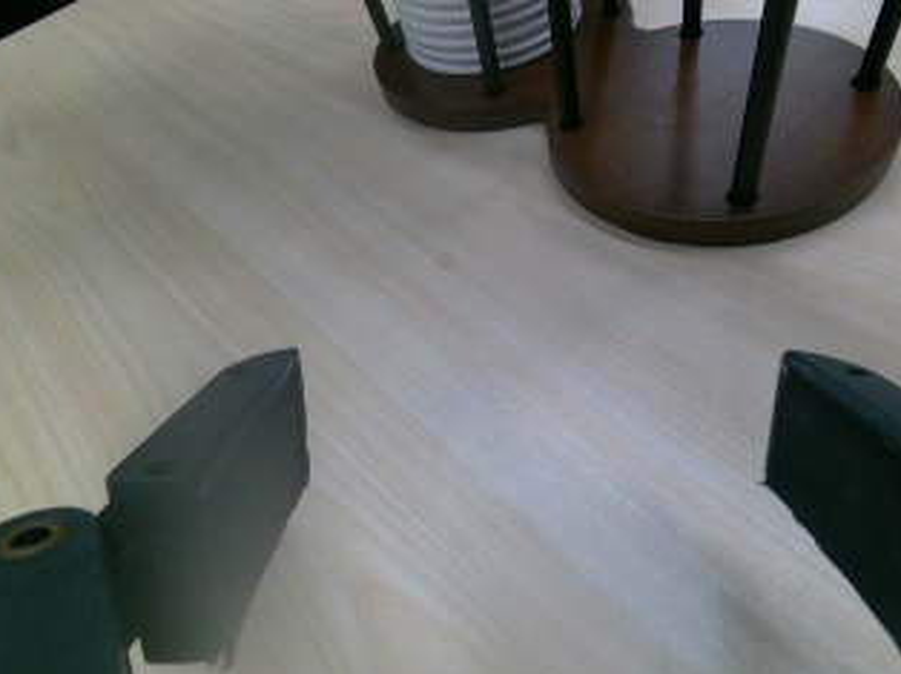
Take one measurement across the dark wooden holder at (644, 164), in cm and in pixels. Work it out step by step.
Actual size ≈ 17.8 cm
Opposite edges: (382, 89), (894, 154)
Size in the image = √((894 − 382)² + (154 − 89)²) = 516 px
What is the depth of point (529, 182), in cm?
21.1
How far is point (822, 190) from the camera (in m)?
0.17
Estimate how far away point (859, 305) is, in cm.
15.7
